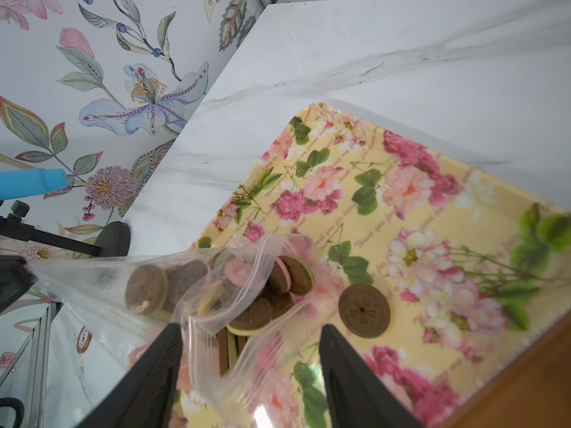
**Question:** gripper needs to line up with the brown round cookie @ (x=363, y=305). which way should it move sideways, left or right?
**Answer:** right

**Question:** What lateral direction should the gripper take to retreat from the yellow floral tray @ (x=480, y=262)?
**Answer:** left

**Question:** Does the gripper overshoot the yellow floral tray @ (x=480, y=262) with its fingertips when it advances 7 cm in its pointing direction?
**Answer:** yes

